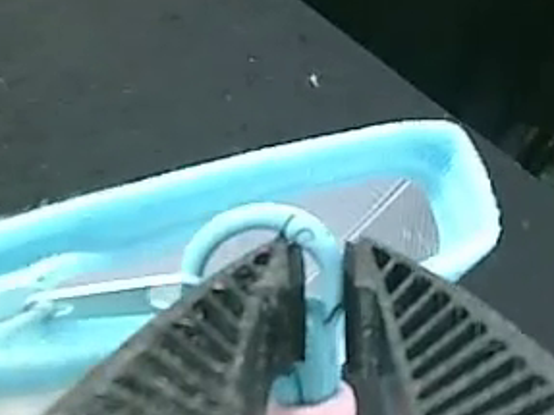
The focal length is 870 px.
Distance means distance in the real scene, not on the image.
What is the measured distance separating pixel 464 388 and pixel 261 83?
0.38 meters

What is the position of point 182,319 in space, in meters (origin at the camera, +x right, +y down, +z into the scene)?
(-0.011, 0.013, 0.111)

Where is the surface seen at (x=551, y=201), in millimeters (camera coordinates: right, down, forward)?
(149, -2, 466)

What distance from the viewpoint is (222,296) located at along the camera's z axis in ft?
0.39

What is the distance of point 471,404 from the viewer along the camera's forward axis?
9.7 cm

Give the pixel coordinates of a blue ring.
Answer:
(267, 240)

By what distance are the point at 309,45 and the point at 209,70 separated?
66 mm

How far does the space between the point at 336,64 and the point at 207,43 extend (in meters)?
0.07

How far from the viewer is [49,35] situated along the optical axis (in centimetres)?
45.3

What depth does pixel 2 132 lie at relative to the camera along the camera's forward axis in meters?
0.41

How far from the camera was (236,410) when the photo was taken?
3.95 inches

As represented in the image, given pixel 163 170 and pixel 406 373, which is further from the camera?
pixel 163 170

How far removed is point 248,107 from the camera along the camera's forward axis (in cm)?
45.5

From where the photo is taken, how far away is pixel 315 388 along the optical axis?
0.15 meters

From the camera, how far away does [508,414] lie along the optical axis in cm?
9.5
